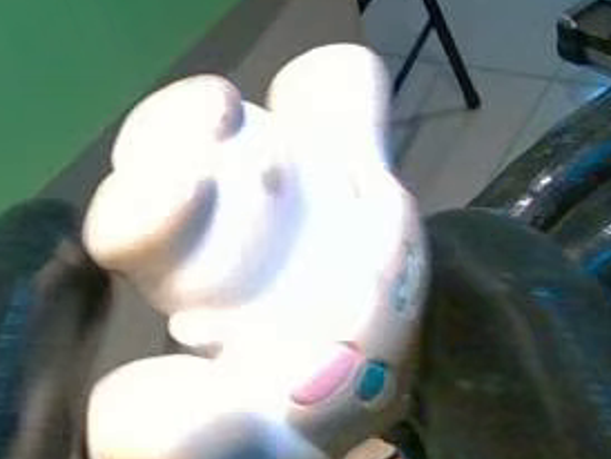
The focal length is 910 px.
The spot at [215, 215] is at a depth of 8.4 cm.
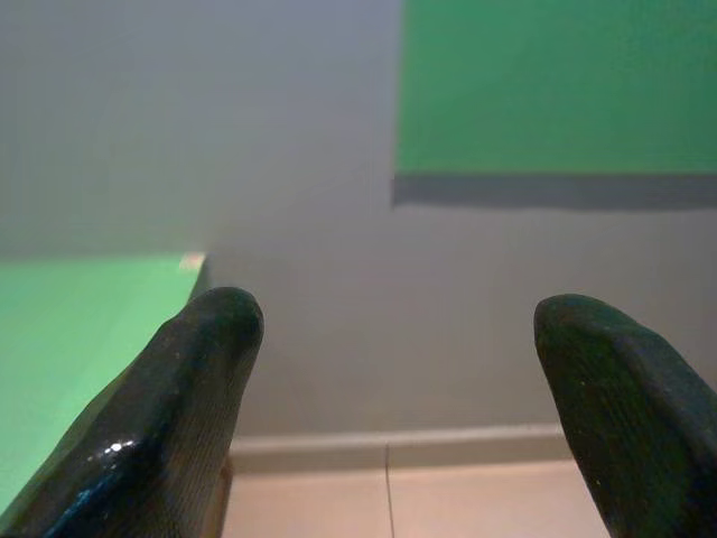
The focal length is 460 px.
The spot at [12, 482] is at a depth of 31.7 cm.
